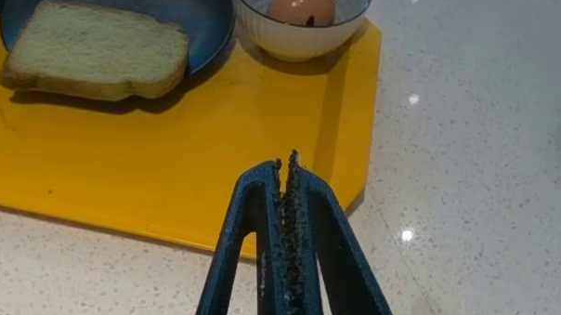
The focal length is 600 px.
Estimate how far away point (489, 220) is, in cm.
42.8
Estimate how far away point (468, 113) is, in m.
0.49
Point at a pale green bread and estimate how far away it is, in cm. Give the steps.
Pixel: (102, 53)
Opposite edges: (15, 42), (185, 63)
Size in the image = √((185 − 15)² + (63 − 42)²) = 171 px
Real size ≈ 13.6 cm
Depth = focal length × real size ÷ size in the image = 600 × 13.6 ÷ 171 = 47.7 cm
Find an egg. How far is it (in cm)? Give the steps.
Pixel: (305, 2)
Opposite edges: (269, 5), (334, 5)
Size in the image = 334 − 269 = 65 px
Real size ≈ 5.4 cm
Depth = focal length × real size ÷ size in the image = 600 × 5.4 ÷ 65 = 49.8 cm
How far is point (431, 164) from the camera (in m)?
0.46
